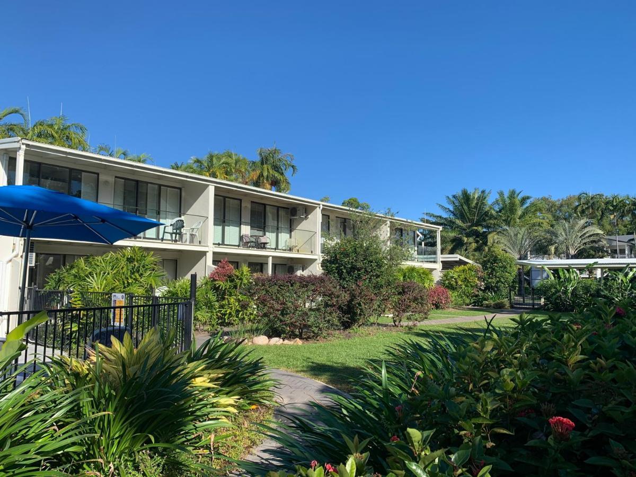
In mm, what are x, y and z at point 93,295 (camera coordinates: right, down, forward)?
(-5475, 1390, 10750)

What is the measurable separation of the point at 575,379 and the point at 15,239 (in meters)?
15.3

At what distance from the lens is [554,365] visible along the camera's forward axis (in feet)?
8.16

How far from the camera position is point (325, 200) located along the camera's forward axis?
5041cm

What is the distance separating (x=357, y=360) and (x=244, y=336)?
14.1 feet

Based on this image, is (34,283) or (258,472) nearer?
(258,472)

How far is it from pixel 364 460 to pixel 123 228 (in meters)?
6.33

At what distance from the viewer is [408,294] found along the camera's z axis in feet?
47.8

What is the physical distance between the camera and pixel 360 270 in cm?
1491

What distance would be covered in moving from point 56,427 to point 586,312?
4.76 meters

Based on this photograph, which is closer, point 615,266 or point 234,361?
point 234,361

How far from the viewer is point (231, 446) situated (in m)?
4.17

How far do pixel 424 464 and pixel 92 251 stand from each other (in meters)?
18.0

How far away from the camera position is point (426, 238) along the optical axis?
45188mm

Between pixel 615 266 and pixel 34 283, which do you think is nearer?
pixel 34 283

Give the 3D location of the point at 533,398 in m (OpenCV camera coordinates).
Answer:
(1.06, 0.78, 2.15)

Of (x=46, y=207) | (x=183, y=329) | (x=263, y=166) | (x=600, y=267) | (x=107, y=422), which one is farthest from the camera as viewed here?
(x=263, y=166)

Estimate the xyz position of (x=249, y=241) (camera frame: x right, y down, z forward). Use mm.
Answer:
(-3388, 144, 21750)

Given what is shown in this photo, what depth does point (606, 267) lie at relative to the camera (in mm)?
25000

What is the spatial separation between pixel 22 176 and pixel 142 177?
507 cm

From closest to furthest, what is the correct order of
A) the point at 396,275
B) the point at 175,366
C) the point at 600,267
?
the point at 175,366, the point at 396,275, the point at 600,267

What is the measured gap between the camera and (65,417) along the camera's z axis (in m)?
3.28

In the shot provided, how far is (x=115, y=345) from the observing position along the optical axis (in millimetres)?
4422
